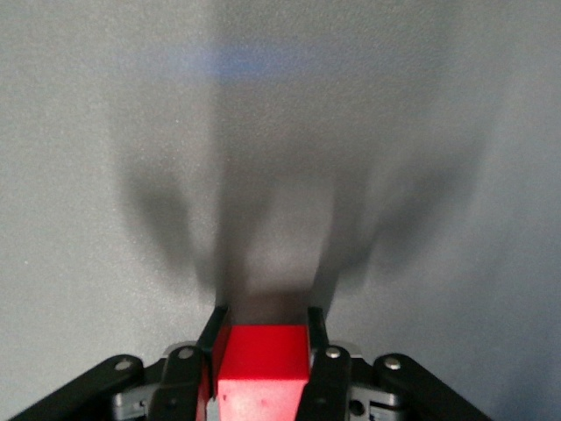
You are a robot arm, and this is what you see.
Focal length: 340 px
Please estimate how far the red cube near (262, 355) lies from the surface at (117, 296).
Answer: Just about 6.6 centimetres.
What's the depth to the red cube near (262, 355)?
Answer: Roughly 13.6 centimetres from the viewpoint.
Depth check: which is nearer the camera, the surface at (117, 296) or the surface at (173, 151)?
Answer: The surface at (173, 151), I think.
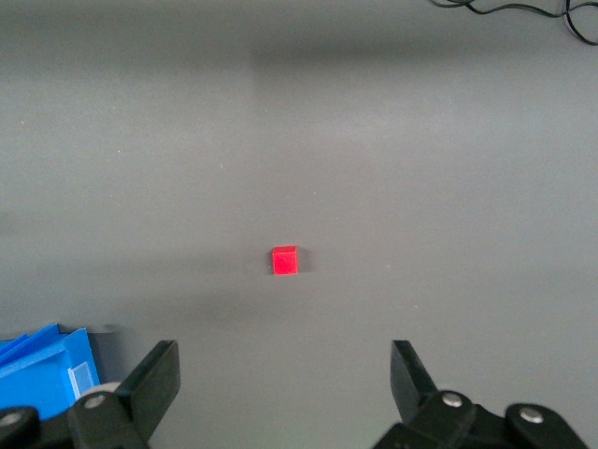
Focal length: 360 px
Please estimate how far the surface at (271, 261) lies from the red cube near (286, 262).
Answer: Just about 4.7 centimetres.
What's the depth to the red cube near (286, 262)?
Answer: Roughly 54.3 centimetres from the viewpoint.
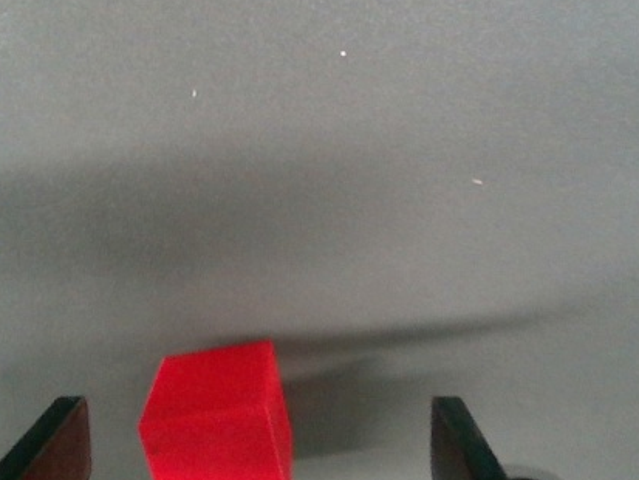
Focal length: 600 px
Please estimate how far the red cube near (217, 434) lies from the surface at (509, 28).
Answer: Just about 13.0 centimetres.
What's the depth to the red cube near (217, 434)?
Answer: Roughly 14.6 centimetres from the viewpoint.
